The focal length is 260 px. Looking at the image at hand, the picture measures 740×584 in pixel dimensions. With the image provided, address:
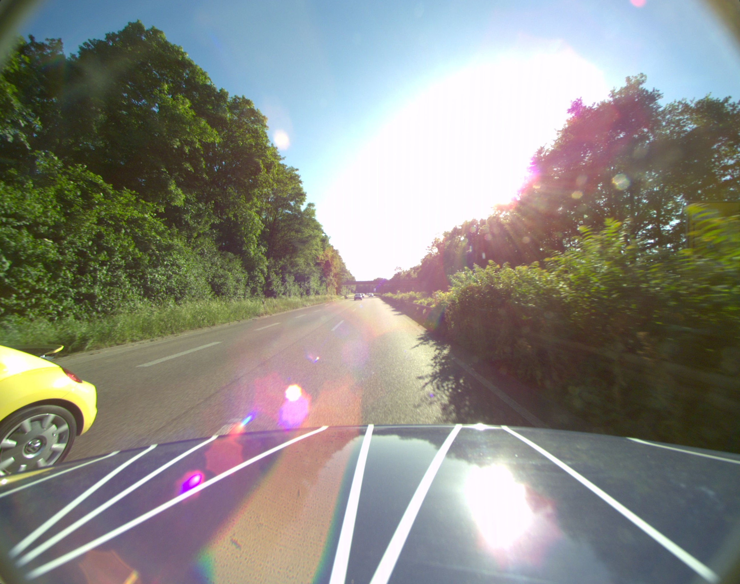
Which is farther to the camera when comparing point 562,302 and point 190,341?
point 190,341

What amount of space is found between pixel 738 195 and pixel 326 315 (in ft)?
88.5

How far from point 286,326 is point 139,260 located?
24.4 feet

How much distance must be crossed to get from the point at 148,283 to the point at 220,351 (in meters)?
7.60

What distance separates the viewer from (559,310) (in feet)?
12.5

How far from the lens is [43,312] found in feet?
27.8

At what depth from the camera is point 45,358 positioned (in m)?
2.96

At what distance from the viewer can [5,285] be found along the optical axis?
24.4ft

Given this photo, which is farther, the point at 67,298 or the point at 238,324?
the point at 238,324

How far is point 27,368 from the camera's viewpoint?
2391 mm

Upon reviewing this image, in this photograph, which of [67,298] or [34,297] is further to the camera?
[67,298]

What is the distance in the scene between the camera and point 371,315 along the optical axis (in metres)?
19.0

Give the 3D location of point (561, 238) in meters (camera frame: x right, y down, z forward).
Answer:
(20.39, -6.08, 27.82)

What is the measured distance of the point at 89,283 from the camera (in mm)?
9788

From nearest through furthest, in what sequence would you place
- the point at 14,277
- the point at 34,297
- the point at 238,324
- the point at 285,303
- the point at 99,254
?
the point at 14,277
the point at 34,297
the point at 99,254
the point at 238,324
the point at 285,303

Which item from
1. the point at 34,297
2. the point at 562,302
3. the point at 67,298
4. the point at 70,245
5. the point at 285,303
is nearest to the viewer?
the point at 562,302

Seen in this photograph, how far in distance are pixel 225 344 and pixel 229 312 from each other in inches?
288

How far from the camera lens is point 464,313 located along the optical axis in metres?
8.02

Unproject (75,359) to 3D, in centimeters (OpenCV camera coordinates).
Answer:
(-329, 72, 288)

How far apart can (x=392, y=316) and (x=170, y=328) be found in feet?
39.0

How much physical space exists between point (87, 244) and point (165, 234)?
5490 mm

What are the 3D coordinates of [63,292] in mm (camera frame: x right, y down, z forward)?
(-10645, -95, 8972)

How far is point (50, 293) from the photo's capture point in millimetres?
8539
